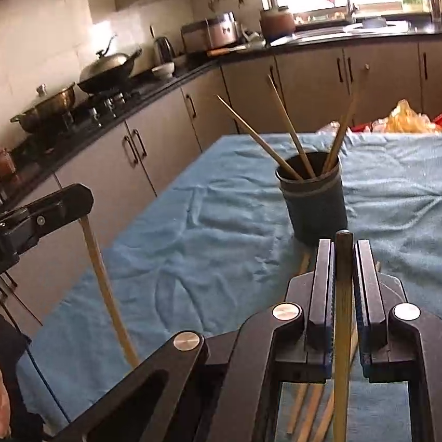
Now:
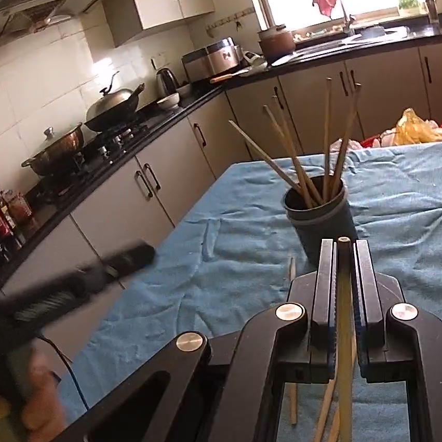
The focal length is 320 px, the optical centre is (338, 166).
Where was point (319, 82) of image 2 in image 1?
[315, 66]
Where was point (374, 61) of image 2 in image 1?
[373, 51]
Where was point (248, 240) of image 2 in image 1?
[234, 210]
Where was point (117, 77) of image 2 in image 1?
[115, 41]
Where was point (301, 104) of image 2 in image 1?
[295, 86]
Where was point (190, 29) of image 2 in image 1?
[192, 0]
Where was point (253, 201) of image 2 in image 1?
[242, 173]
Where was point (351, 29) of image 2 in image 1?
[353, 18]
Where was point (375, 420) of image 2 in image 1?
[354, 399]
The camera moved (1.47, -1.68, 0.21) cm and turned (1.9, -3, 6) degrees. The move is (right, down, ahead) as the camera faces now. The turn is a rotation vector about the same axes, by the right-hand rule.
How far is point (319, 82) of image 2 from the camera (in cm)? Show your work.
Match in image 1: (315, 66)
Lens distortion: small
Without the rotation = (315, 66) rotated by (-1.9, 3, -6) degrees = (322, 80)
Parallax in x = 322 - 319 = 3 px, too small to triangulate
Depth ≈ 159.1 cm
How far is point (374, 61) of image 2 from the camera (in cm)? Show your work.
Match in image 1: (373, 51)
Lens distortion: too large to triangulate
Depth ≈ 146.8 cm
